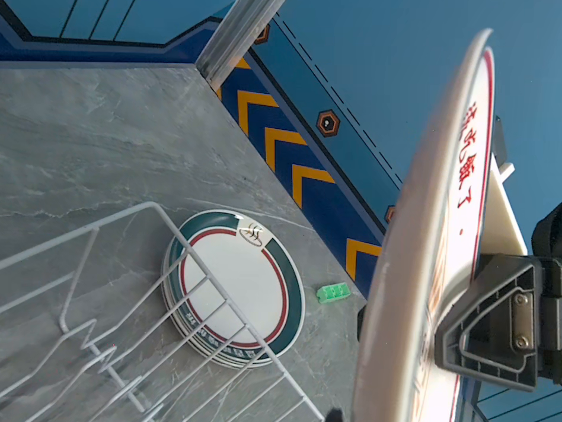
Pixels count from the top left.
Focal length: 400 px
- I need to know: is the spot at column 492, row 13 over 71 cm from the camera?
- no
- Pick the nearer of the spot at column 341, row 183 and the spot at column 18, row 329. Reply in plain English.
- The spot at column 18, row 329.
- How do the spot at column 101, row 311 and the spot at column 243, row 253 compare, which is closer to the camera? Reply in plain English.
- The spot at column 101, row 311, it seems.
